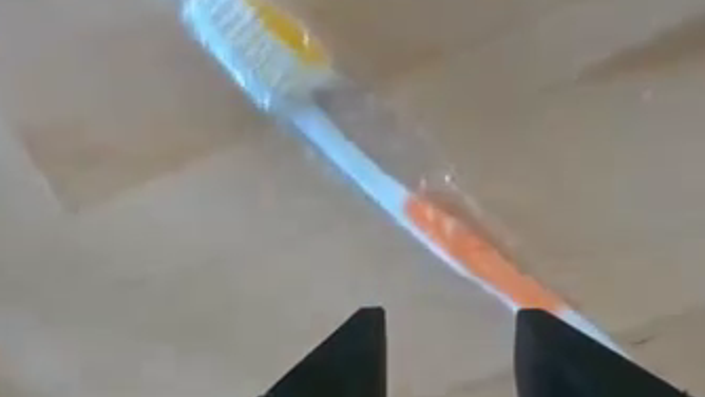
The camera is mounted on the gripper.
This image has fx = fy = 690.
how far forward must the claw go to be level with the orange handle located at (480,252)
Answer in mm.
Roughly 72 mm ahead of the tips.

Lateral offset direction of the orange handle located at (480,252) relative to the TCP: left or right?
The orange handle located at (480,252)? right.

